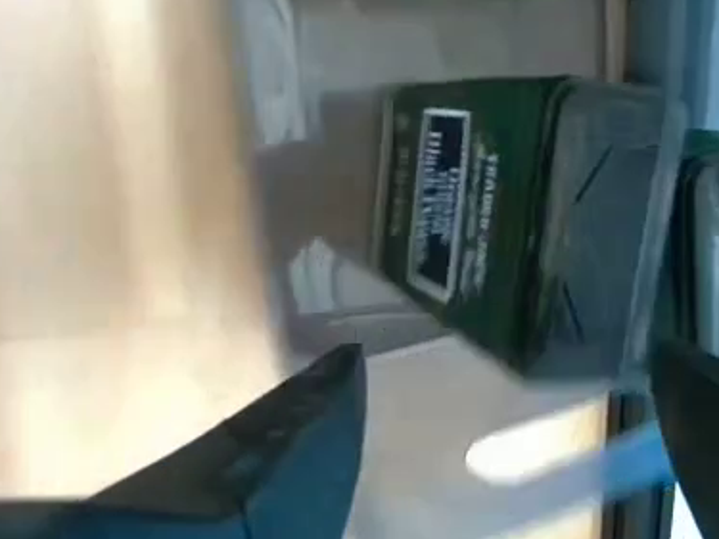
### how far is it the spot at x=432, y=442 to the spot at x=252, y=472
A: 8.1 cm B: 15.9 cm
B: 15.9 cm

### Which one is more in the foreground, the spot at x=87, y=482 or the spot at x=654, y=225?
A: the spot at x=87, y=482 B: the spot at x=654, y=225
B: the spot at x=654, y=225

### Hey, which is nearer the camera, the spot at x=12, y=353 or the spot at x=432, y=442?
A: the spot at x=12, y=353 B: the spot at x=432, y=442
A: the spot at x=12, y=353

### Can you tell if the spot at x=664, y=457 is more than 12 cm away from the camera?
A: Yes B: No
A: Yes

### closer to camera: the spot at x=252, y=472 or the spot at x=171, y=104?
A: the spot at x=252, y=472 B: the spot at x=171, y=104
A: the spot at x=252, y=472

